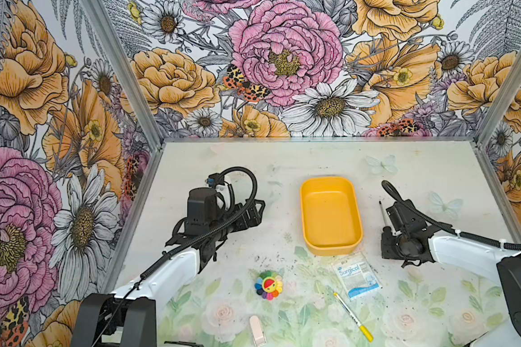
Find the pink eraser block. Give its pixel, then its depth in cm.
(255, 323), 80.5 cm
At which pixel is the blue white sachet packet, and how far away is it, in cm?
(357, 280), 90.5 cm
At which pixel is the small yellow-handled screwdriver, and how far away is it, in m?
(366, 334), 0.816 m
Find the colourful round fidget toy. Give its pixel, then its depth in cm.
(268, 285), 88.1 cm
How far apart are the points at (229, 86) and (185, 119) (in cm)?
23.2
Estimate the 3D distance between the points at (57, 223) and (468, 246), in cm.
86.2
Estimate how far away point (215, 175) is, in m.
0.81
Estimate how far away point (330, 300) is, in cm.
87.0
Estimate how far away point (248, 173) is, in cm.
74.4
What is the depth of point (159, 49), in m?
1.01
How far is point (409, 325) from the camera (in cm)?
83.5
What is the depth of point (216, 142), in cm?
124.6
